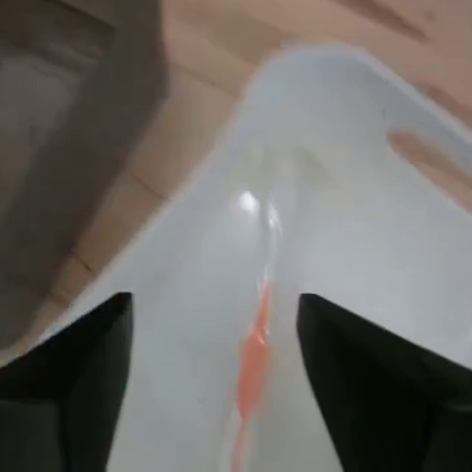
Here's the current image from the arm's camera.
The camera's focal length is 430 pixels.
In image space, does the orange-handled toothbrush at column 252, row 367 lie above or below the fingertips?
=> Below.
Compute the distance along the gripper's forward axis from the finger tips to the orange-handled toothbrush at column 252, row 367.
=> 6.3 cm.
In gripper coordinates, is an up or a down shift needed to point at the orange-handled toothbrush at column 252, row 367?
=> Down.
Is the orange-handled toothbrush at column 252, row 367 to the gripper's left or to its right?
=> Right.
